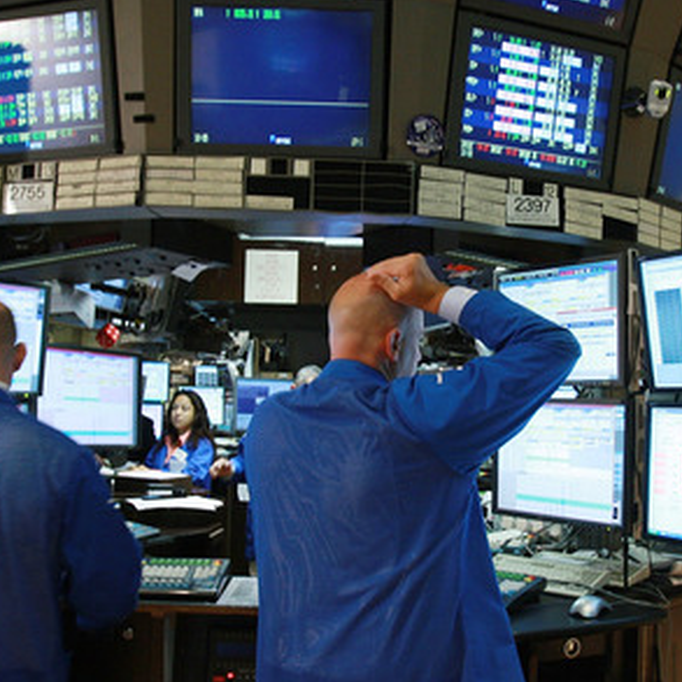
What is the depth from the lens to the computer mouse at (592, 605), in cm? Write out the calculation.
Opposite edges: (570, 607), (611, 607)
True size across the view ≈ 9.6 cm
Size in the image = 611 - 570 = 41 px
Focal length ≈ 790 px
Distance from the camera = focal length · true size / size in the image = 790 · 9.6 / 41 = 185.0 cm
